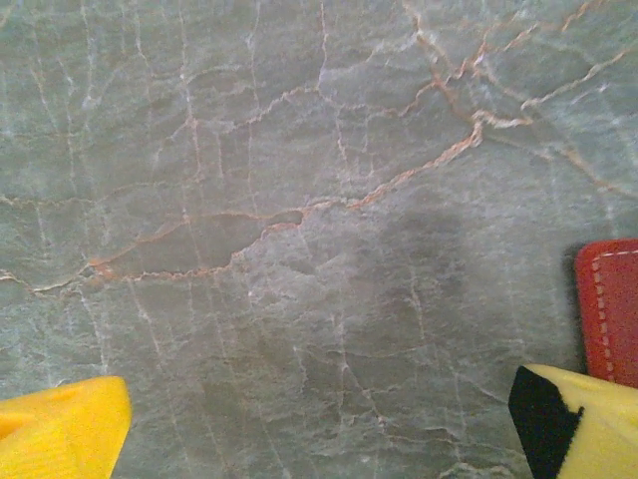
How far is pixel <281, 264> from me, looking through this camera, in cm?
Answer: 11.4 centimetres
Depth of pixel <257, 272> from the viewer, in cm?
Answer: 11.6 centimetres
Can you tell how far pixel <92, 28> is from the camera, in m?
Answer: 0.132 metres
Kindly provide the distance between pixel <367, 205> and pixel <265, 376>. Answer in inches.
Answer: 2.3 inches
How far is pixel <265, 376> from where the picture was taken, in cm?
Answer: 11.4 centimetres
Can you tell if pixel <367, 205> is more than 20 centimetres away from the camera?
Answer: nope
